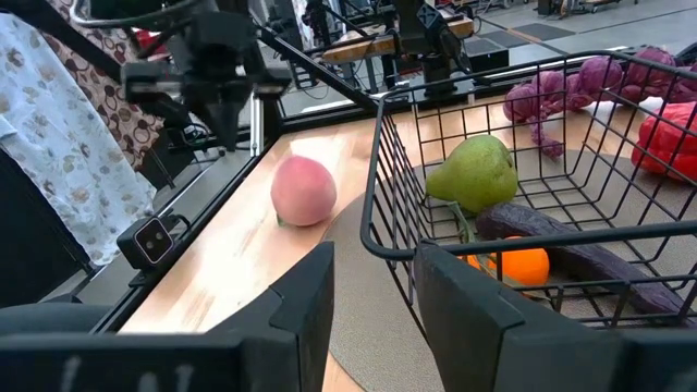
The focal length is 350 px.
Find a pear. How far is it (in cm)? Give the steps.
Position in the image: (473, 180)
Edge pixels: (427, 192), (512, 160)
Apparent size = sqrt((512 - 427)**2 + (192 - 160)**2) = 91 px
True size ~ 9.0 cm
Distance = focal length * true size / apparent size = 350 * 9.0 / 91 = 34.6 cm
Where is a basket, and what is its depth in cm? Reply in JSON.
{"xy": [627, 207], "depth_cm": 32.2}
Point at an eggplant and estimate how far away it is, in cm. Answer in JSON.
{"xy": [506, 219], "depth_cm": 29.2}
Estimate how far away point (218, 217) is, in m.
0.517
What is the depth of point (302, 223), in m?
0.422
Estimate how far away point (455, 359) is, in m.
0.076
